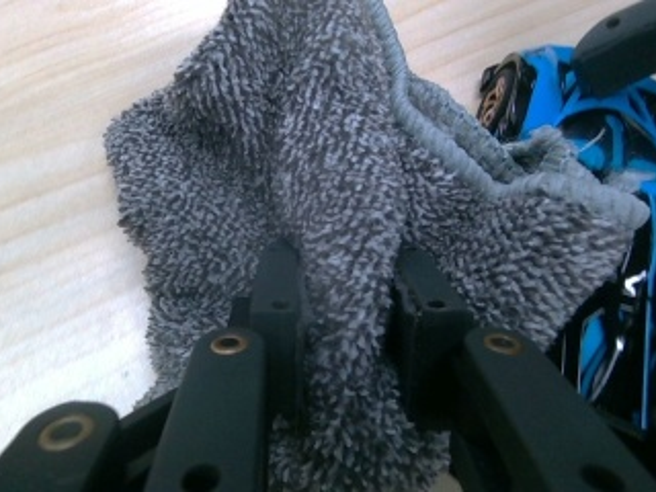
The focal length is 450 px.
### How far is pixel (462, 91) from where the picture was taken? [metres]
0.158 meters

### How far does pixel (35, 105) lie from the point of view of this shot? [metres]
0.129 meters

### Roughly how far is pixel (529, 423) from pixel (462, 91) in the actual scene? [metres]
0.131 meters

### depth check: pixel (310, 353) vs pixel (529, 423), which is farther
pixel (310, 353)

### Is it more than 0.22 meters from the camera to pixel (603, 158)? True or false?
false

